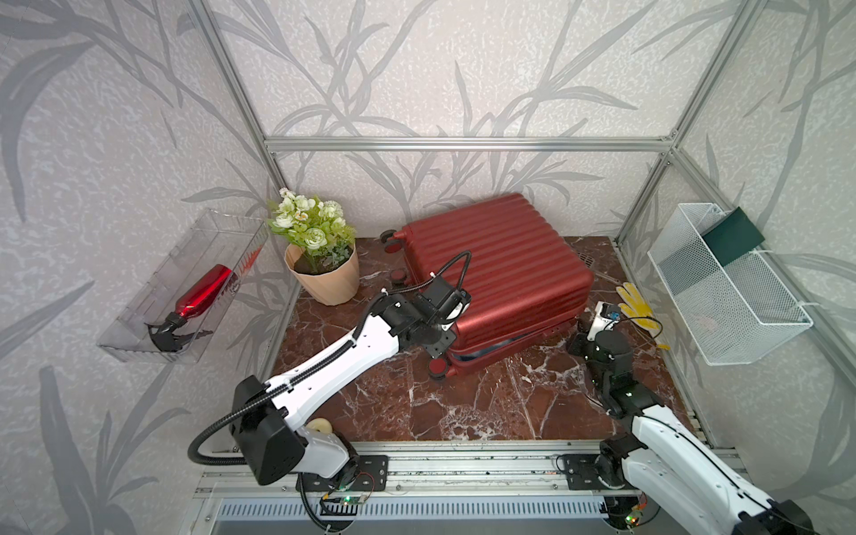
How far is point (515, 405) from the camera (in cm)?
85.2
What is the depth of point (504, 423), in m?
0.82
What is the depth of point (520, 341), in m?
0.83
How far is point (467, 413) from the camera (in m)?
0.84
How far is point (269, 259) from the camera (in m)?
1.04
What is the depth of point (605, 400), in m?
0.62
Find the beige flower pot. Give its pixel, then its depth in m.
(329, 277), 0.912 m
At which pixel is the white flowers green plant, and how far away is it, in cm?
(327, 239), 87.0 cm
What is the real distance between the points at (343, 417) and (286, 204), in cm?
57.1
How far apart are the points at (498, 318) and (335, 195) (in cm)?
71.4
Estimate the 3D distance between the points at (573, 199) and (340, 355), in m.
0.97
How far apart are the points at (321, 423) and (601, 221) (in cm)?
111.5
